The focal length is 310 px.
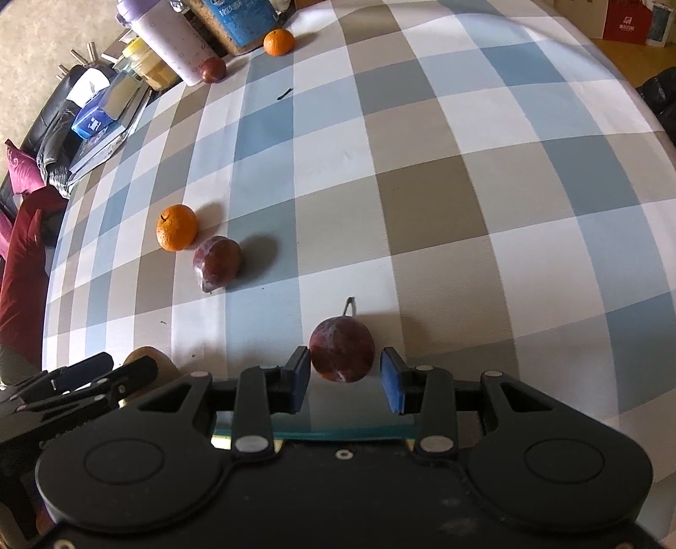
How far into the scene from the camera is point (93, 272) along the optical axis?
320mm

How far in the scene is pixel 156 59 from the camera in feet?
1.113

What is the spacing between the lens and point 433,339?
17.3 centimetres

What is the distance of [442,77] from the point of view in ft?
0.736

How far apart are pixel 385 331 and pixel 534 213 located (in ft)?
0.397

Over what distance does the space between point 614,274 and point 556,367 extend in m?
0.071

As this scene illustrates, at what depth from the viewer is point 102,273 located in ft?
1.014

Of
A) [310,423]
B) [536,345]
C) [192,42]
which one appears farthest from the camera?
[192,42]

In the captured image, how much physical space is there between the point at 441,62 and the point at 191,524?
0.327 m

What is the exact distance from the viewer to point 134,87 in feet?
1.394

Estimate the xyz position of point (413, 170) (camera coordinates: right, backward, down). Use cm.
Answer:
(4.7, -20.8, -7.4)

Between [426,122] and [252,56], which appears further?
[252,56]

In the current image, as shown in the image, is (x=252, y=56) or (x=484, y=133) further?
(x=252, y=56)

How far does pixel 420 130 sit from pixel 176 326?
253 millimetres

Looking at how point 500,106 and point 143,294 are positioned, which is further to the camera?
point 143,294

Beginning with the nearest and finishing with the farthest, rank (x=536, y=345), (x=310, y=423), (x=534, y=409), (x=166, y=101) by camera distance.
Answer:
(x=534, y=409)
(x=536, y=345)
(x=310, y=423)
(x=166, y=101)

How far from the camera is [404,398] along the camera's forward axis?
9.5 centimetres

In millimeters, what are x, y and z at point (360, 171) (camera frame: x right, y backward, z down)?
(11, -221, -77)

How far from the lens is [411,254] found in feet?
0.629

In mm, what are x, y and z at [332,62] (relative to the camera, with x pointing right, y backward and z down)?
(-14, -274, -224)

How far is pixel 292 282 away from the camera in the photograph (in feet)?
0.699

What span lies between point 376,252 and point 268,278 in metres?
0.079

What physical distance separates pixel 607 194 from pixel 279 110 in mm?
292
